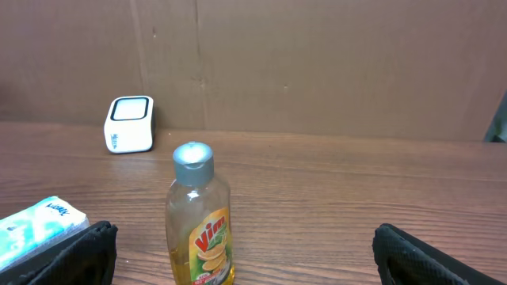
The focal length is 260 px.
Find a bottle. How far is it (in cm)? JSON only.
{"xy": [198, 217], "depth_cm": 20.6}
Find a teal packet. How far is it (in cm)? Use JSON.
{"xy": [46, 222], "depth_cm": 19.9}
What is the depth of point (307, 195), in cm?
40.8
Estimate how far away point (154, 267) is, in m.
0.288
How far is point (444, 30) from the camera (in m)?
0.493
